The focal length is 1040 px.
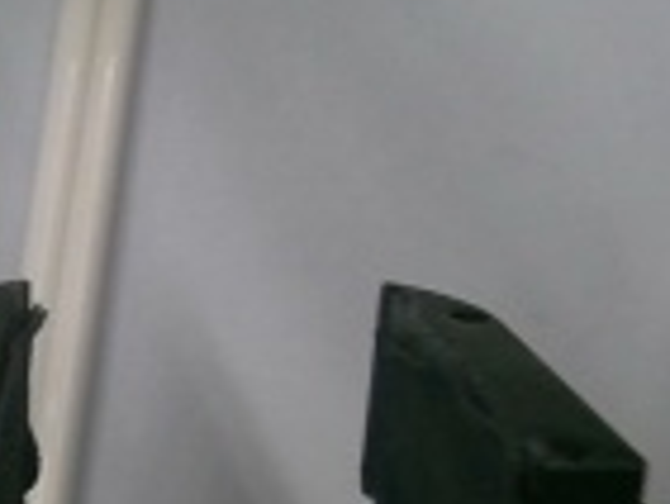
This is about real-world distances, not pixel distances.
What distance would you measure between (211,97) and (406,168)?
35mm

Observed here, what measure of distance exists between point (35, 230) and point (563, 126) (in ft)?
0.279

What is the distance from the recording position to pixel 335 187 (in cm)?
16.8

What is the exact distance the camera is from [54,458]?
0.470 ft

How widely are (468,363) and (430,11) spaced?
0.377ft

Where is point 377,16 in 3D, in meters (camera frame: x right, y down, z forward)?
(0.006, -0.040, 0.186)

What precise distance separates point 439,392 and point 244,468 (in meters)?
0.069

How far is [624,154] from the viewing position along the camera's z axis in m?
0.173

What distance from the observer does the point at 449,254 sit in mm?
163

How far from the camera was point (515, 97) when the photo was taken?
0.583 ft

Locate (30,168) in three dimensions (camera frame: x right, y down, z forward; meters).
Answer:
(-0.050, -0.014, 0.167)

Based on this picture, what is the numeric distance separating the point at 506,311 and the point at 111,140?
6.8 centimetres

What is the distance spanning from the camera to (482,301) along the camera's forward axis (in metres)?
0.159

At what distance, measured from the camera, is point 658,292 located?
0.529 feet

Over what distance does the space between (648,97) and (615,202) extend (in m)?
0.021

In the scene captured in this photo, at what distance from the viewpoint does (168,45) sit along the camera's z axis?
0.596 ft

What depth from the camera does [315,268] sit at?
161 mm

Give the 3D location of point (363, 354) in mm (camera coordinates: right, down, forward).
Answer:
(3, 15, 154)
